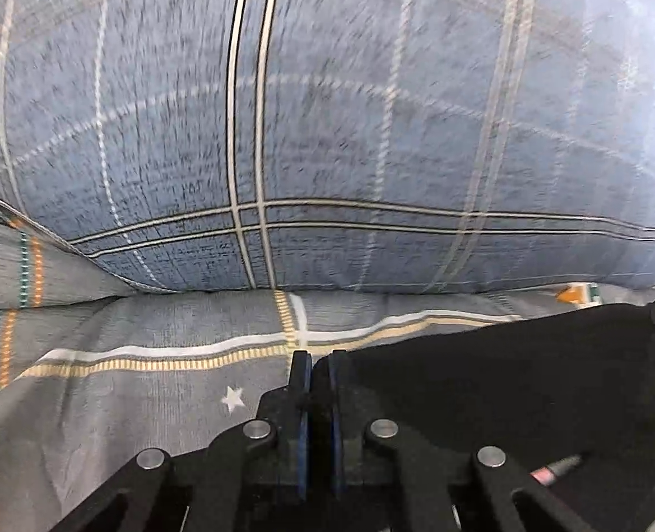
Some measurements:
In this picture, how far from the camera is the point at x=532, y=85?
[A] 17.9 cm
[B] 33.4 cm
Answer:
[A] 17.9 cm
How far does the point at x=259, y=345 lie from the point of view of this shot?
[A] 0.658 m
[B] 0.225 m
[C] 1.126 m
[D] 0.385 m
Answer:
[B] 0.225 m
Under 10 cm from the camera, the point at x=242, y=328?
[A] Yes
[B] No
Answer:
[B] No
